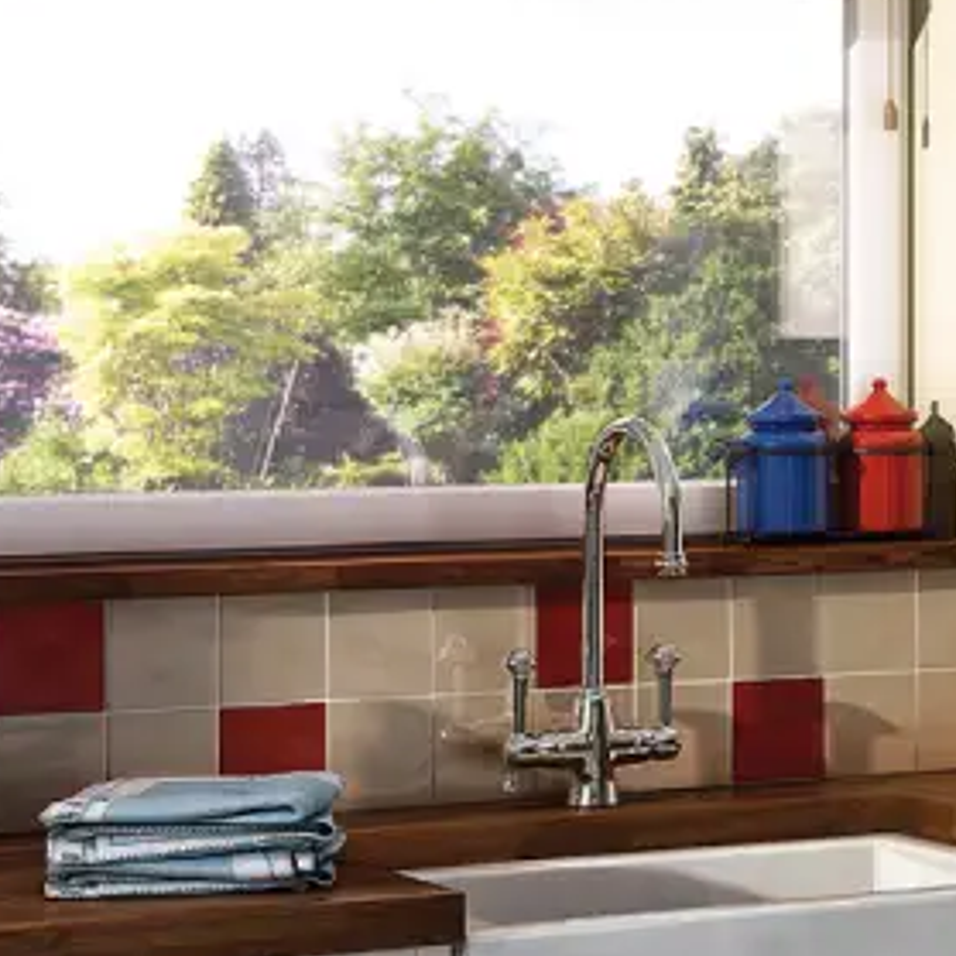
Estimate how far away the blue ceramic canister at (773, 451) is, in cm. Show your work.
Opposite edges: (784, 381), (784, 542)
True span ≈ 18.0 cm
Span in the image = 542 − 381 = 161 px
Focal length ≈ 3370 px
Depth = focal length × true span ÷ span in the image = 3370 × 18.0 ÷ 161 = 376.8 cm
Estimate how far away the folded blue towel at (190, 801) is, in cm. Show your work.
Opposite edges: (52, 803), (339, 799)
True span ≈ 24.8 cm
Span in the image = √((339 − 52)² + (803 − 799)²) = 287 px
Depth = focal length × true span ÷ span in the image = 3370 × 24.8 ÷ 287 = 291.2 cm
